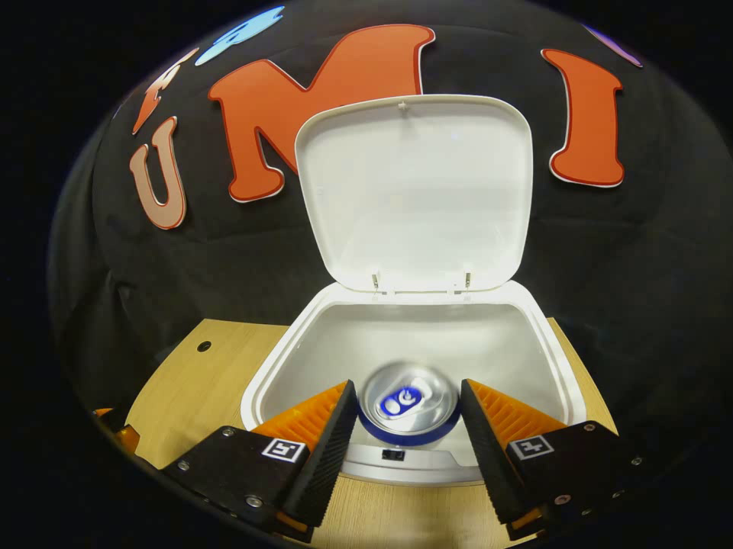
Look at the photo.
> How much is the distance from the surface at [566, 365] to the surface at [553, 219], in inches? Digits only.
12.1
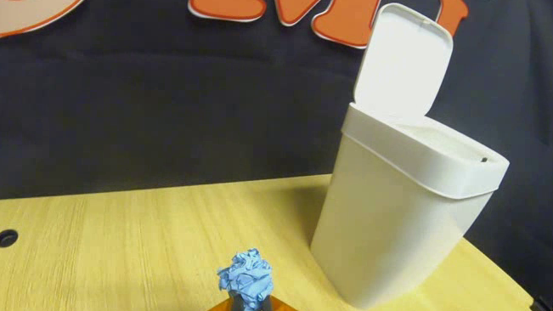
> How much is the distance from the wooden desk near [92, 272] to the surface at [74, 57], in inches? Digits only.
13.4
